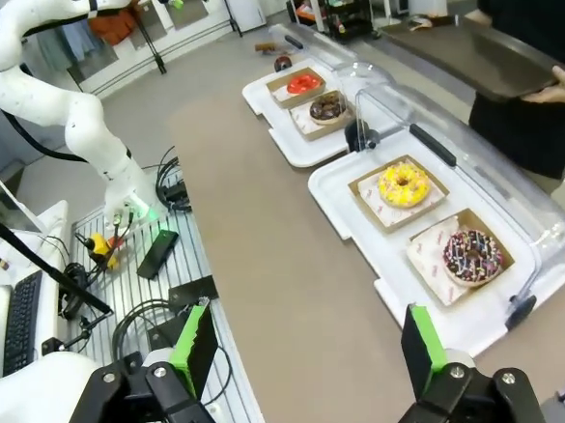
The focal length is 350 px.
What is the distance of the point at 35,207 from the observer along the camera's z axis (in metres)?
2.778

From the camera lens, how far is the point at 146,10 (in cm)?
349.6

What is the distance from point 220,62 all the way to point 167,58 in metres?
1.042

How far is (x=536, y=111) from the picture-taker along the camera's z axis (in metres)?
0.584

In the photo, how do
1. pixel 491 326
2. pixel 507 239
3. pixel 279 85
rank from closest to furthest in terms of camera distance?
pixel 491 326, pixel 507 239, pixel 279 85

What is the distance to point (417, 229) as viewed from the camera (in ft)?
1.886

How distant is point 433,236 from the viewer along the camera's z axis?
53.7cm

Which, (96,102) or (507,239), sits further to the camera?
(96,102)

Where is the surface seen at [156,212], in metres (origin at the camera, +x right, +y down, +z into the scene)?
(-0.381, 0.003, 1.016)

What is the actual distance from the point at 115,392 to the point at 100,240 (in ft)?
3.135

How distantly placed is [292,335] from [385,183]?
320 mm

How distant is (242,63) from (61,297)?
2.978 metres

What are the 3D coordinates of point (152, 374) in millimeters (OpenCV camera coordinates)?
(-40, 48, 92)

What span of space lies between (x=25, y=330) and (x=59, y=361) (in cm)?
70.1

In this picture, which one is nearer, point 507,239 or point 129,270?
point 507,239

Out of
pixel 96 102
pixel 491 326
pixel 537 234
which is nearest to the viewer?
pixel 537 234

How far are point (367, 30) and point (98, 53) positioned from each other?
314.4 centimetres

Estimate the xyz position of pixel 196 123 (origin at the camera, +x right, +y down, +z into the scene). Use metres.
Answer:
(-0.263, -0.270, 1.026)

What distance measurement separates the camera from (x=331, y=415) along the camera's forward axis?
42.8 cm

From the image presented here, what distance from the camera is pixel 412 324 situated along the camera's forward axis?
0.121 meters

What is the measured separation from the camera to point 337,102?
832mm

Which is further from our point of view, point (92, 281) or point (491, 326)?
point (92, 281)

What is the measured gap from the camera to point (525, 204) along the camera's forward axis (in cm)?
35.5
